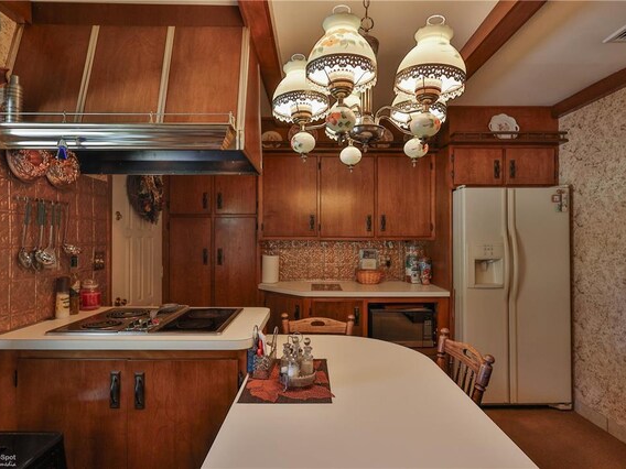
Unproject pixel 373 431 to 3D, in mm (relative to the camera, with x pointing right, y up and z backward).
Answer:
(169, -551, -1004)

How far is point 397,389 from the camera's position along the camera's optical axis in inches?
50.1

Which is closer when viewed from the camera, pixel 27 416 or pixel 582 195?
pixel 27 416

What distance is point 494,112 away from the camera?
3107mm

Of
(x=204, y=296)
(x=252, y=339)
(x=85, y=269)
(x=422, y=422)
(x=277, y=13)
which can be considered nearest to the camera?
(x=422, y=422)

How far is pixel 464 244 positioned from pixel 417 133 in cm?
183

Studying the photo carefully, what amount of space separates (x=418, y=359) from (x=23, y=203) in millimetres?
2064

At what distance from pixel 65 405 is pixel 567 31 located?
3.18 meters

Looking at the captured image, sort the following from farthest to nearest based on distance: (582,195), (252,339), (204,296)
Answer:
(204,296)
(582,195)
(252,339)

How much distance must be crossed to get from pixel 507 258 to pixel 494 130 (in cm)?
112

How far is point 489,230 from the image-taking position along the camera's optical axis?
112 inches

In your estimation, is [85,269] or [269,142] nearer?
[85,269]

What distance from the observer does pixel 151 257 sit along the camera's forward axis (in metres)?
3.27

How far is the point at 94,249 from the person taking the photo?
238 centimetres

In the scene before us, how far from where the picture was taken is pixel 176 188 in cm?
354

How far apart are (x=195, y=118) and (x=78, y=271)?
4.22 feet

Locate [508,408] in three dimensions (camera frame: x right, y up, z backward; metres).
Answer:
(1.60, -1.42, -2.90)

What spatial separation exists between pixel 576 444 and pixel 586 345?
2.41 ft

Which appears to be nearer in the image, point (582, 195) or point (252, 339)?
point (252, 339)

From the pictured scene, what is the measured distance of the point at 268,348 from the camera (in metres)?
1.56

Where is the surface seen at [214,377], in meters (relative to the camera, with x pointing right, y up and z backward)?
(-0.46, -0.67, -1.70)

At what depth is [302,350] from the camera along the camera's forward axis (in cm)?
138

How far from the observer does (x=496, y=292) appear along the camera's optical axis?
285 cm
